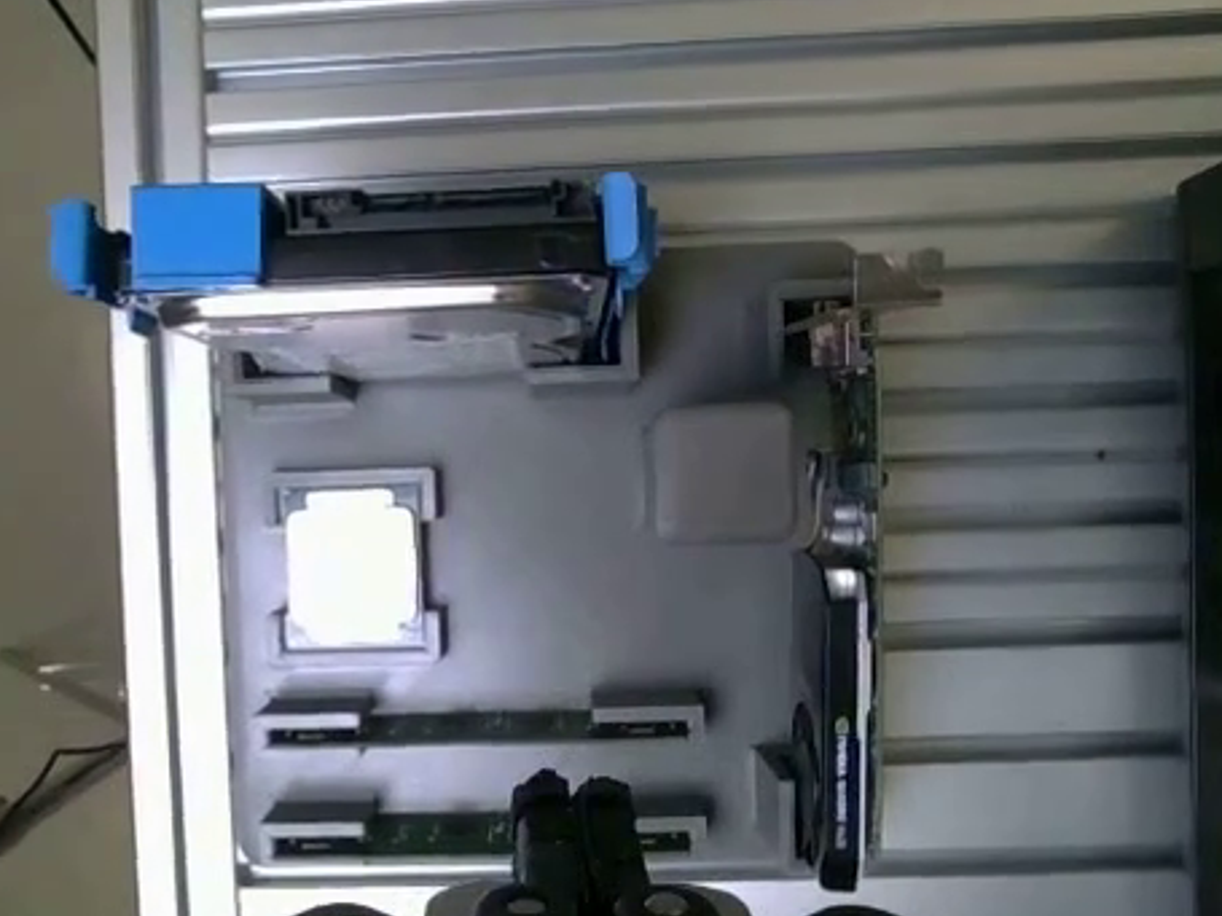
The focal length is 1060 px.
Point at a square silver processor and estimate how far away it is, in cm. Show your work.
Position in the image: (358, 611)
Opposite edges: (358, 471), (358, 664)
Size in pixels = 664 - 471 = 193 px
Real size ~ 6.4 cm
Depth = focal length * real size / size in pixels = 1060 * 6.4 / 193 = 35.2 cm
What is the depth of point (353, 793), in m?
0.362
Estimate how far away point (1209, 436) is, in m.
0.331
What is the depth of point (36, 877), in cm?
126.5
